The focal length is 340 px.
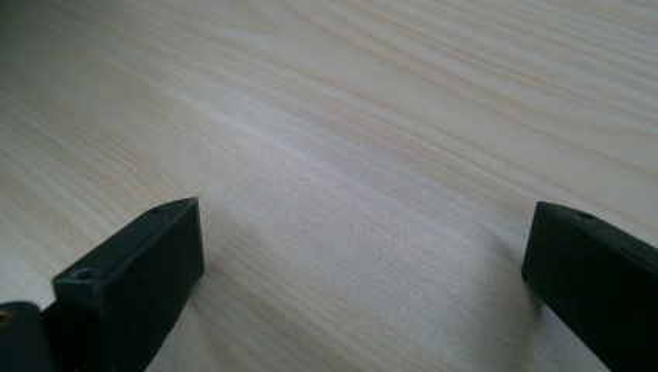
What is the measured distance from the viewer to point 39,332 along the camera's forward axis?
0.04 meters

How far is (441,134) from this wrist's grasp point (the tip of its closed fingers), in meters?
0.04

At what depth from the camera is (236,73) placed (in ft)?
0.44

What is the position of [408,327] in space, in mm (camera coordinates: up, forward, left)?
(-38, 90, -22)

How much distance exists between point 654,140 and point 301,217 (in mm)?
126

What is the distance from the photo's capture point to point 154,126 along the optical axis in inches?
4.76

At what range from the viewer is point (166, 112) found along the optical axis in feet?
0.41

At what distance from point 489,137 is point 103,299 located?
119 millimetres

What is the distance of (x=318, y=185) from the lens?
0.11m

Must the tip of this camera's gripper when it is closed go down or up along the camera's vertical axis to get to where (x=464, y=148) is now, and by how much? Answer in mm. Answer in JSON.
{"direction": "up", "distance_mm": 20}

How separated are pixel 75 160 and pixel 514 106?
15.8 centimetres

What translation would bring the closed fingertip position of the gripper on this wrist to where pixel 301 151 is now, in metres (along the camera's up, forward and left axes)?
(0.018, 0.004, 0.018)

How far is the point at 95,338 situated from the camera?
0.05m

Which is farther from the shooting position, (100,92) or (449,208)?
(100,92)

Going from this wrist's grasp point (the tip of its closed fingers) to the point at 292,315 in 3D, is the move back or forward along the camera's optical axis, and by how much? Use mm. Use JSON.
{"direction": "back", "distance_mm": 21}

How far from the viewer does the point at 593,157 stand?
0.12 m

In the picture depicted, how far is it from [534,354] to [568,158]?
0.218ft

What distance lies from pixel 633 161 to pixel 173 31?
18.3 centimetres

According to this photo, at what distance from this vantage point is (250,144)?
0.12 meters

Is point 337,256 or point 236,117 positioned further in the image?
point 236,117

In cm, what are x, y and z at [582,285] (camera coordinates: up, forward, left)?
(-2.0, 6.7, -5.1)

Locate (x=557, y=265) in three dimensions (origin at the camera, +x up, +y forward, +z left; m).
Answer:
(-0.017, 0.073, -0.050)

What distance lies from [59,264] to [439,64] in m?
0.15

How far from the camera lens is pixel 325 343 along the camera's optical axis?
0.09 metres
